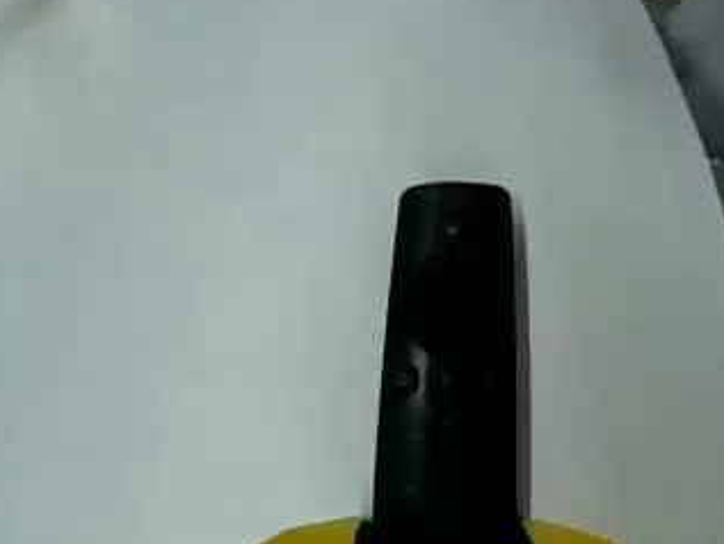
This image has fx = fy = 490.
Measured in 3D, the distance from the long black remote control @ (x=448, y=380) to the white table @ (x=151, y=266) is 13.0 cm.
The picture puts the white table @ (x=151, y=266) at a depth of 18.2 cm.
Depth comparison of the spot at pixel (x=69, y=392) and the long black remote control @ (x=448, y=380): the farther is the spot at pixel (x=69, y=392).
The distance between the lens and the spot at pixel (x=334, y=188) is 18.2 cm.
